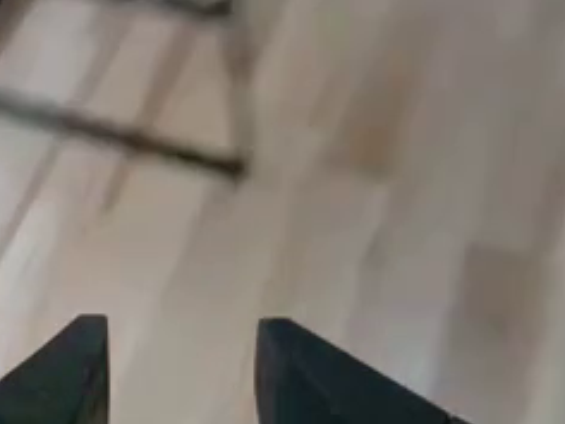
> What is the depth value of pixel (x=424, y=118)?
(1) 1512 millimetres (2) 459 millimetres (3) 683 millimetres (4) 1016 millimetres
(2) 459 millimetres
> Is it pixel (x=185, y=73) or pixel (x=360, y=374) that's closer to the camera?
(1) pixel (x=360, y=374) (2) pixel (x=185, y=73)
(1) pixel (x=360, y=374)
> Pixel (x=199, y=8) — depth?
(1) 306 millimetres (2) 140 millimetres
(1) 306 millimetres
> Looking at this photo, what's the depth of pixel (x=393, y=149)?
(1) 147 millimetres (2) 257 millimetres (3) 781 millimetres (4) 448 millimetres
(4) 448 millimetres
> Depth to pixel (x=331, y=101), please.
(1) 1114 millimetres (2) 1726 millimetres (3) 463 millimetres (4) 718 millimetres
(3) 463 millimetres
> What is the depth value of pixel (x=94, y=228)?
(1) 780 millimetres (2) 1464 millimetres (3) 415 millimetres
(3) 415 millimetres
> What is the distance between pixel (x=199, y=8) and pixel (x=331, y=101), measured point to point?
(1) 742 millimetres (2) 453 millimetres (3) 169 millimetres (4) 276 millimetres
(3) 169 millimetres
